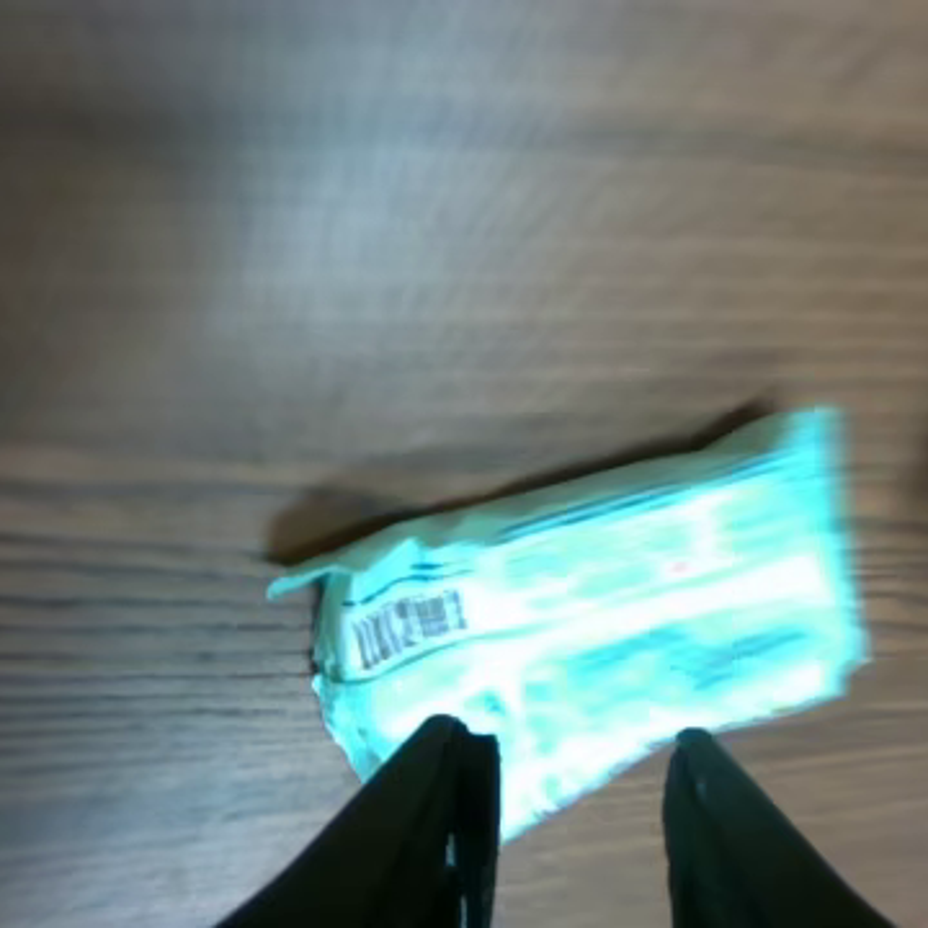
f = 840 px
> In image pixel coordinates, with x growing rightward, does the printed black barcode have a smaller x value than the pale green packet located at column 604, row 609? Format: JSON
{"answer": "yes"}
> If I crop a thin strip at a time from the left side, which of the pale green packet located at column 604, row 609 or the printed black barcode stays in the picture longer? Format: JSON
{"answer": "the pale green packet"}
